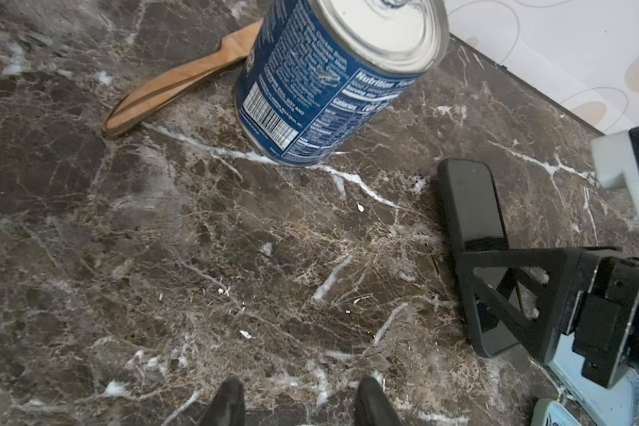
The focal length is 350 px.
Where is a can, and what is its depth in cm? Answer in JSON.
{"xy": [352, 36], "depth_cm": 14.8}
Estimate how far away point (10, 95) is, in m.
0.186
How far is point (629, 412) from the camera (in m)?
0.338
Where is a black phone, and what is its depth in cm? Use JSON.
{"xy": [466, 184], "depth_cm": 29.6}
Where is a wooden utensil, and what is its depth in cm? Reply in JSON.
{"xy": [167, 85], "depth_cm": 21.8}
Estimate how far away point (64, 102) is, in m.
0.197
